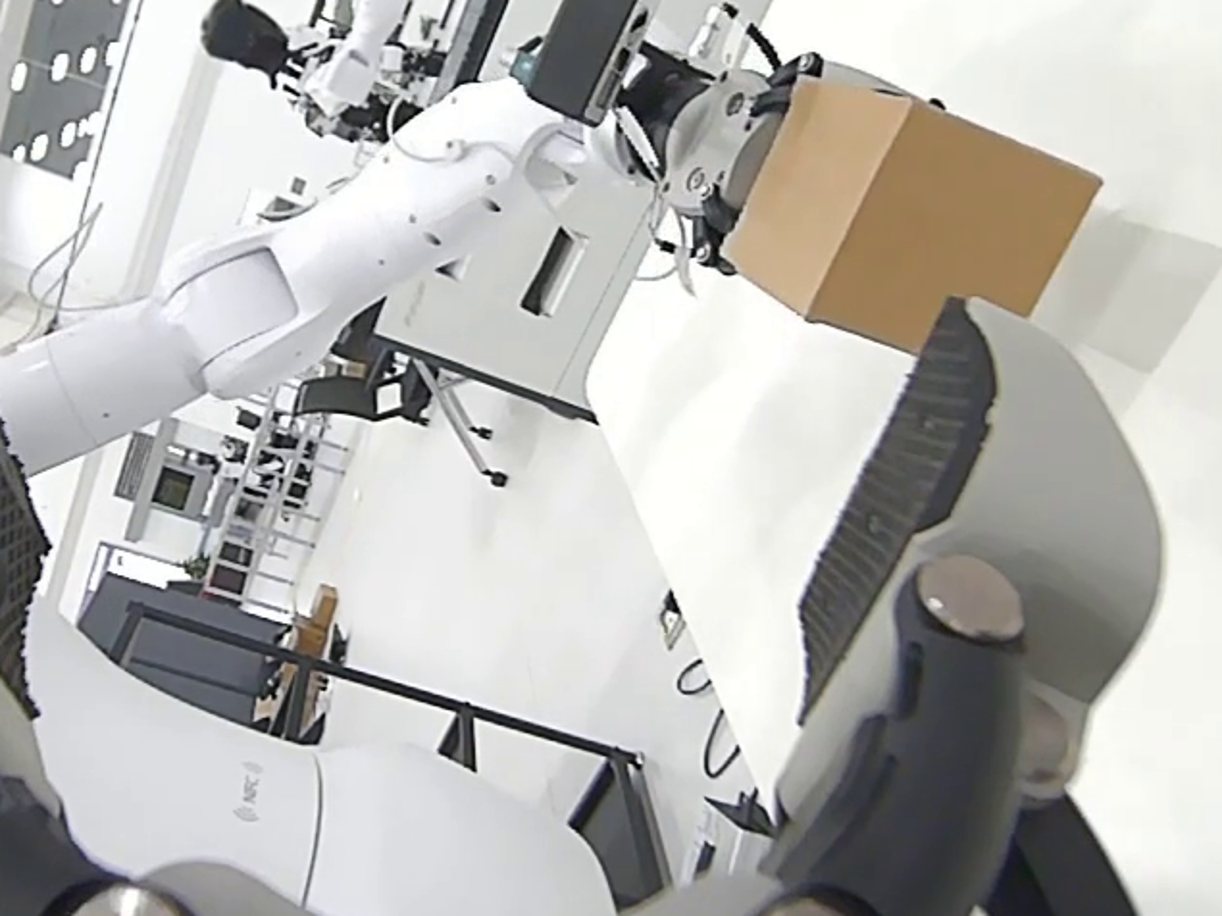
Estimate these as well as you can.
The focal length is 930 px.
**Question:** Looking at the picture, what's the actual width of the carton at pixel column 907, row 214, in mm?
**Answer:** 81 millimetres.

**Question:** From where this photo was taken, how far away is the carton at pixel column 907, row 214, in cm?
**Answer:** 31.1 centimetres.

